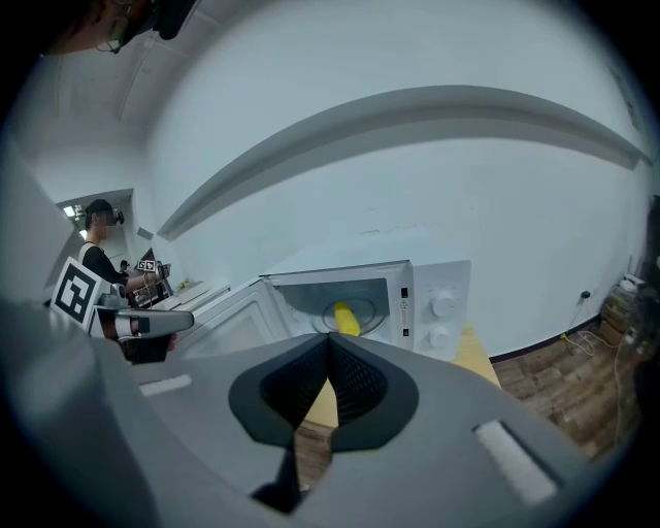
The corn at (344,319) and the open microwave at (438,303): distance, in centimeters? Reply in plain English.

That's roughly 24.4 centimetres.

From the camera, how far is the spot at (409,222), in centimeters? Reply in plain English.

That's 61.6 centimetres.

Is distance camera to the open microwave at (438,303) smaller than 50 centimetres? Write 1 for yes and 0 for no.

1

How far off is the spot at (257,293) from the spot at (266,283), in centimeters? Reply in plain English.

Roughly 3.8 centimetres.

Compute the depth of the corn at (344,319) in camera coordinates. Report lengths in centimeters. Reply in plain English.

It's roughly 40.3 centimetres from the lens.

